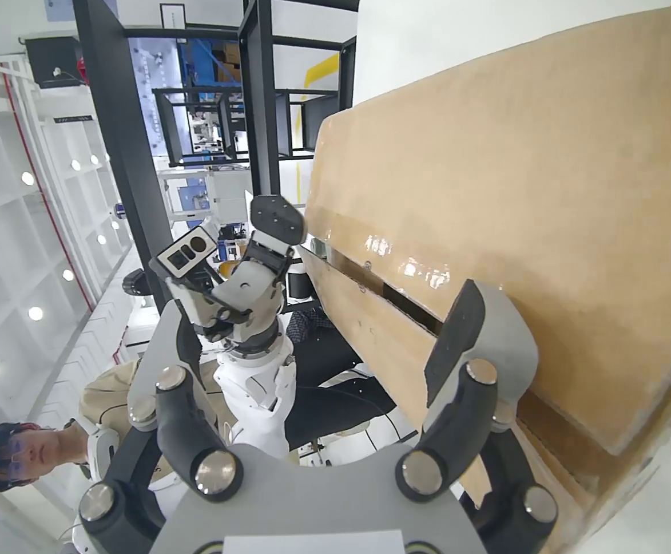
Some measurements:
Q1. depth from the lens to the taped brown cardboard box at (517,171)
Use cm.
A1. 9.4 centimeters

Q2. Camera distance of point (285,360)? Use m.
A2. 0.376 meters

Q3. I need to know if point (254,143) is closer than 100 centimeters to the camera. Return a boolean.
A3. true

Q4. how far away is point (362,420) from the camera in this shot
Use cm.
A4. 95.8 centimeters

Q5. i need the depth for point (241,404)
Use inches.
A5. 14.8 inches

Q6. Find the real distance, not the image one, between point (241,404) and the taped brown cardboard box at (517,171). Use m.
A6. 0.403 meters

